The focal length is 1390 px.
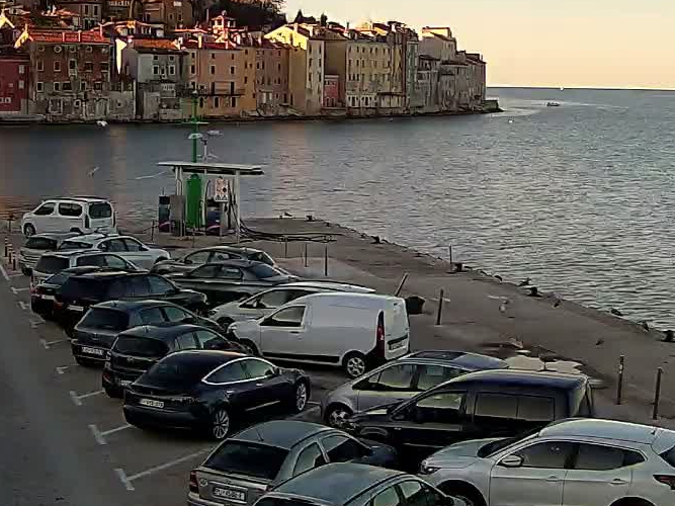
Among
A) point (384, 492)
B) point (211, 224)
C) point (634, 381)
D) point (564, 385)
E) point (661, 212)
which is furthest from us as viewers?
point (661, 212)

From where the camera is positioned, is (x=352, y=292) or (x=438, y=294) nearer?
(x=352, y=292)

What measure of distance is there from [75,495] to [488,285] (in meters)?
21.2

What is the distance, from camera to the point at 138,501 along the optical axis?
15.7 m

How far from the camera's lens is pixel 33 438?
18.3 m

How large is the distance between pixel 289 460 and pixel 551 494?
2717 mm

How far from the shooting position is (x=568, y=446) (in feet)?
47.9

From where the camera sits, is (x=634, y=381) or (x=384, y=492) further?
(x=634, y=381)

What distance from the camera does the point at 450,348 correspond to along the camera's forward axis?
25832mm

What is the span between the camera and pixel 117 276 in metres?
26.3

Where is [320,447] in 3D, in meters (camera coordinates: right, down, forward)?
(-0.18, 2.04, 14.67)

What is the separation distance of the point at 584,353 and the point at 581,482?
1190cm

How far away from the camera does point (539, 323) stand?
29.4 metres

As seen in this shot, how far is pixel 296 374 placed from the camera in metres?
19.9

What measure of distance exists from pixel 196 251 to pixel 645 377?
45.1 ft

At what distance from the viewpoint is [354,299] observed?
76.3 feet

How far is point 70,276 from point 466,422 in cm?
1248

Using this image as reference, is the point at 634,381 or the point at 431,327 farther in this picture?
the point at 431,327

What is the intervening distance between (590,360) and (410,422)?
919 centimetres

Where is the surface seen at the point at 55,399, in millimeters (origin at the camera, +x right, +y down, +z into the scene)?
(-4219, 2182, 20754)

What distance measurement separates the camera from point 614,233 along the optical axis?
64.7 m

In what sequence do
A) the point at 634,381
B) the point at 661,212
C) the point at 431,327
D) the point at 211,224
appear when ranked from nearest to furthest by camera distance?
the point at 634,381
the point at 431,327
the point at 211,224
the point at 661,212

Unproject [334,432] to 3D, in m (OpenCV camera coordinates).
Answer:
(-0.04, 1.94, 15.09)
